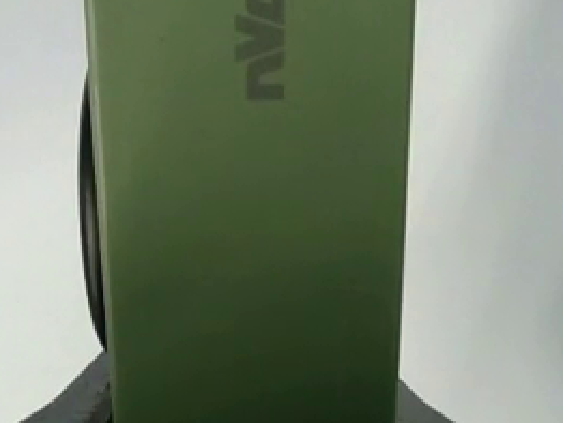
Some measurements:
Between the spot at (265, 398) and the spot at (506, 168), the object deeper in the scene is the spot at (506, 168).
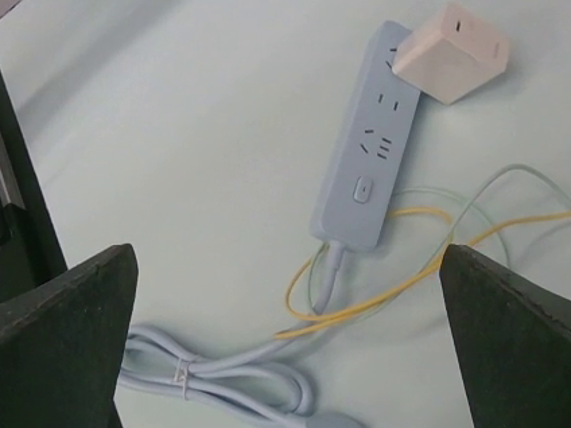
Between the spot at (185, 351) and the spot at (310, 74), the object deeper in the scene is the spot at (310, 74).
